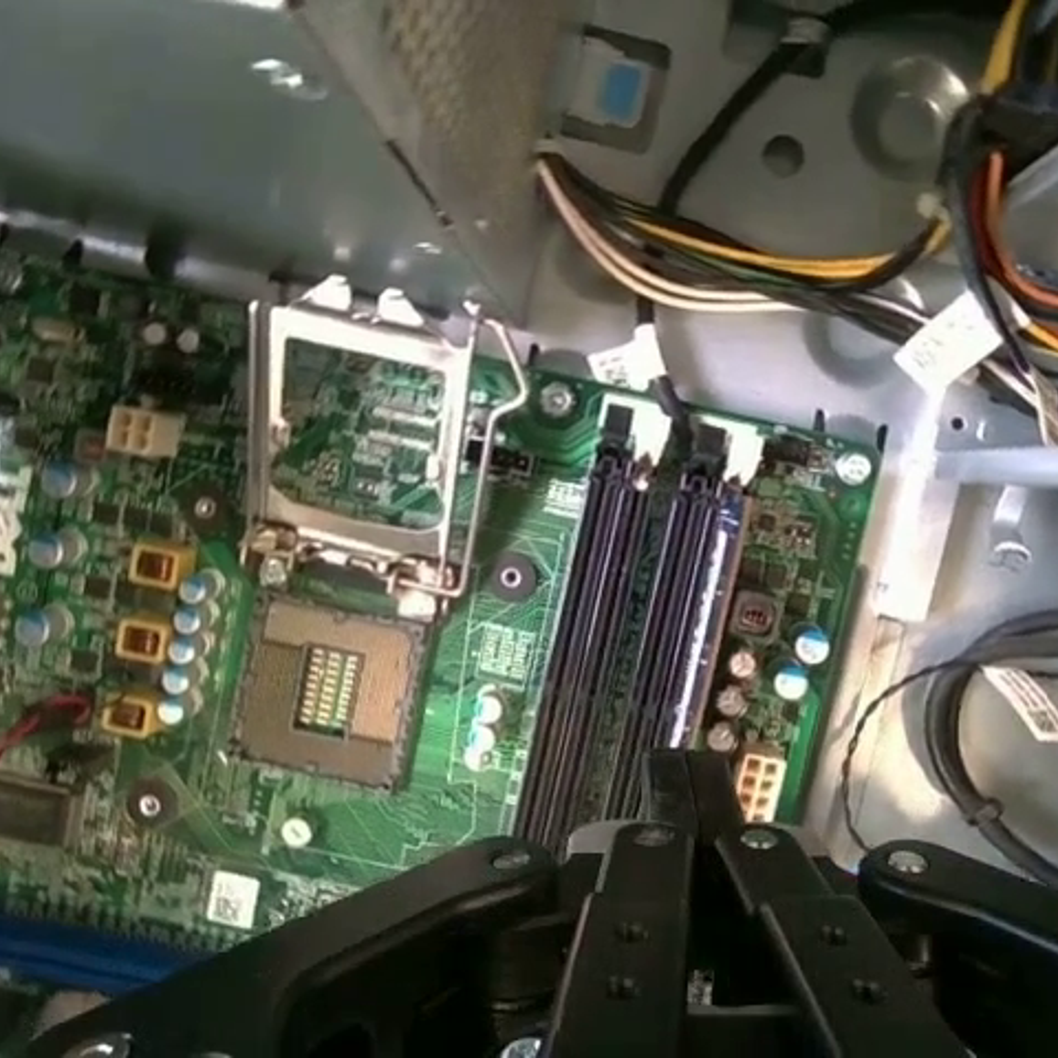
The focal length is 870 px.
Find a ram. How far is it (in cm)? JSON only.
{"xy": [710, 600], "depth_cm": 20.1}
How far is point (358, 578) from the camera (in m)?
0.206
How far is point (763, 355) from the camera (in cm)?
21.5
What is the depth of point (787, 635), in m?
0.208
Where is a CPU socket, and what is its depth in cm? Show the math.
Location: (325, 695)
Endpoints: (245, 677), (414, 707)
Apparent size = √((414 - 245)² + (707 - 677)²) = 172 px
Actual size ≈ 4.1 cm
Distance = focal length · actual size / apparent size = 870 · 4.1 / 172 = 20.7 cm
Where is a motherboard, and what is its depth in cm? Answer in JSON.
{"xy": [470, 728], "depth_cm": 20.9}
